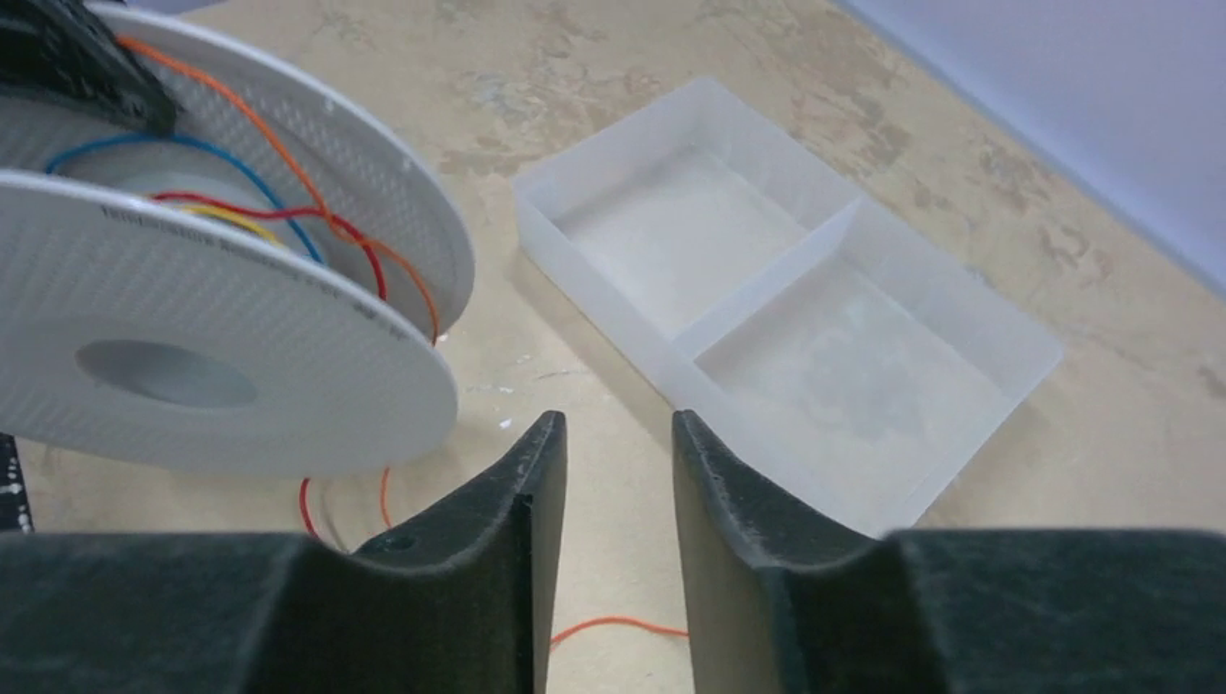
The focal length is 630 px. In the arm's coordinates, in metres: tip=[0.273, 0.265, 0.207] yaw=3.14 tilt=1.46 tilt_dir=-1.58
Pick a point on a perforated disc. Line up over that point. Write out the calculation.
Perforated disc: at (376, 184)
Where the gripper would land: (604, 596)
Offset right in the picture ≈ -0.086 m
Offset up in the picture ≈ 0.104 m
Picture right, in the arm's axes = (cos(yaw), sin(yaw)) = (cos(3.14), sin(3.14)) = (-1.000, 0.002)
Picture up, in the arm's axes = (-sin(yaw), cos(yaw)) = (-0.002, -1.000)
Move = offset right × picture right + offset up × picture up = -0.086 × (-1.000, 0.002) + 0.104 × (-0.002, -1.000) = (0.086, -0.104) m
New position = tip + move = (0.273, 0.265) + (0.086, -0.104) = (0.359, 0.161) m
Length of the move = √(0.086² + (-0.104)²) = 0.135 m
Lined up already (within 0.02 m)? 0.135 ≥ 0.02, so no
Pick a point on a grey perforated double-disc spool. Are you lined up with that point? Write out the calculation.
Grey perforated double-disc spool: at (210, 354)
Where the gripper would land: (604, 596)
Offset right in the picture ≈ -0.127 m
Offset up in the picture ≈ 0.038 m
Picture right, in the arm's axes = (cos(yaw), sin(yaw)) = (cos(3.14), sin(3.14)) = (-1.000, 0.002)
Picture up, in the arm's axes = (-sin(yaw), cos(yaw)) = (-0.002, -1.000)
Move = offset right × picture right + offset up × picture up = -0.127 × (-1.000, 0.002) + 0.038 × (-0.002, -1.000) = (0.127, -0.038) m
New position = tip + move = (0.273, 0.265) + (0.127, -0.038) = (0.400, 0.227) m
Length of the move = √(0.127² + (-0.038)²) = 0.133 m
Lined up (within 0.02 m)? 0.133 ≥ 0.02, so no
